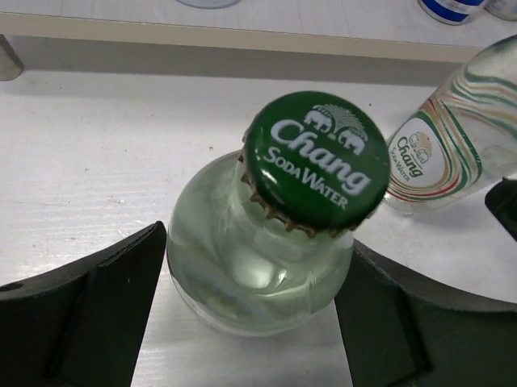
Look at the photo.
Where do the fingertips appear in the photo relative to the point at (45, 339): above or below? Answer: above
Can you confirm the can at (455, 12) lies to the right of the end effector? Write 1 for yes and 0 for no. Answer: 1
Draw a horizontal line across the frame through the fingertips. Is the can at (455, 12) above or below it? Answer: above
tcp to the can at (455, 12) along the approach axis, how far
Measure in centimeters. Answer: around 17.4 cm
